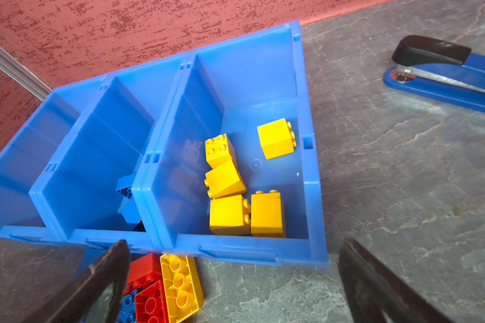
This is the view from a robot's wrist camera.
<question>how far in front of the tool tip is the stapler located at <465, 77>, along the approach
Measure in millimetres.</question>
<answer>172 millimetres</answer>
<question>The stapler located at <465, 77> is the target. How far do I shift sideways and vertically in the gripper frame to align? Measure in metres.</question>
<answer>right by 0.252 metres and up by 0.034 metres</answer>
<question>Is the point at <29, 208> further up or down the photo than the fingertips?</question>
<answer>up</answer>
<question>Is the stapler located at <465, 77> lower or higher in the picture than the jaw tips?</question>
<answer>higher</answer>
